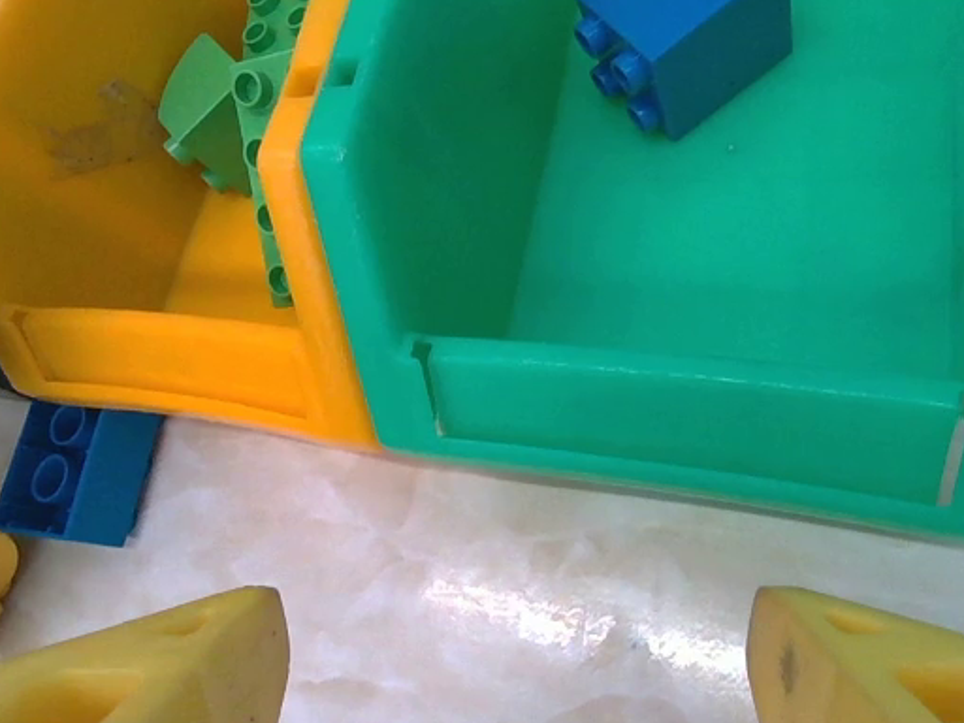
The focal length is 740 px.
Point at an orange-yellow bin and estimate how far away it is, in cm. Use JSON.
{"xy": [157, 366], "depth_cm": 17.9}
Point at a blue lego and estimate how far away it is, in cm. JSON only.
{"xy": [72, 471], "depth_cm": 20.4}
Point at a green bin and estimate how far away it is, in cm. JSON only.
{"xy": [703, 433], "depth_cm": 12.7}
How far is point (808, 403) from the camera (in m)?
0.118
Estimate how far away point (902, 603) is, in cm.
14.0
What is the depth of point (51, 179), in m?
0.199
